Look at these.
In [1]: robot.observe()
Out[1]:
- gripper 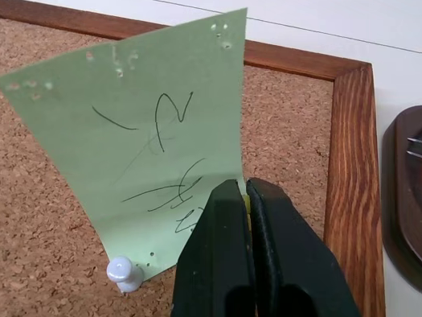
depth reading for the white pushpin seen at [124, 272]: 0.085 m
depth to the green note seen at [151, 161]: 0.088 m
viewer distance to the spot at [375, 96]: 0.163 m
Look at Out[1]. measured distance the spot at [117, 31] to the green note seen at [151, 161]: 0.113 m
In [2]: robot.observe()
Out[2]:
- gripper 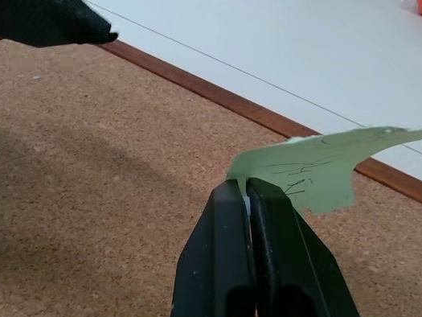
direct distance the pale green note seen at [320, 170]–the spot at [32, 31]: 0.112 m
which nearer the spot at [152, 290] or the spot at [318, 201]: the spot at [318, 201]
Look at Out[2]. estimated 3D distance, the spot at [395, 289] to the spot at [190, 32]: 0.284 m
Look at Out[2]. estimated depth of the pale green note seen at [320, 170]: 0.105 m
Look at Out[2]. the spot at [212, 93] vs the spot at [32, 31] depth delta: 0.131 m
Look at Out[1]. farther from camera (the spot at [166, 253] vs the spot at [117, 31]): the spot at [117, 31]
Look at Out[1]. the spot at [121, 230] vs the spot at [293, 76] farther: the spot at [293, 76]
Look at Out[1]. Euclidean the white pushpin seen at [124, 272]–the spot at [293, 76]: 0.119 m
